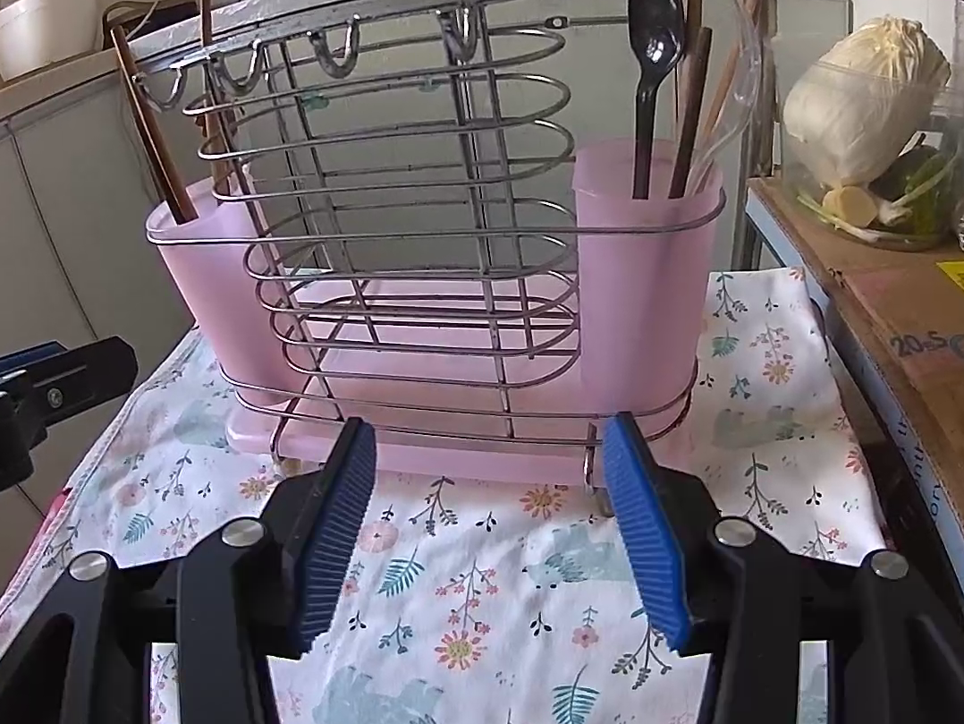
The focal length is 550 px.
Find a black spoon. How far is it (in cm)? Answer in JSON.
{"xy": [653, 15], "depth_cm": 20.3}
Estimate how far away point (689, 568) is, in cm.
6.9
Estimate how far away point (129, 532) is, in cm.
26.2
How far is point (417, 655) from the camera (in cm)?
20.5
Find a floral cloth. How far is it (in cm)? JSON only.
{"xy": [494, 698], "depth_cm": 18.4}
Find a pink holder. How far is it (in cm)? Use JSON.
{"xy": [647, 250], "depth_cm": 18.6}
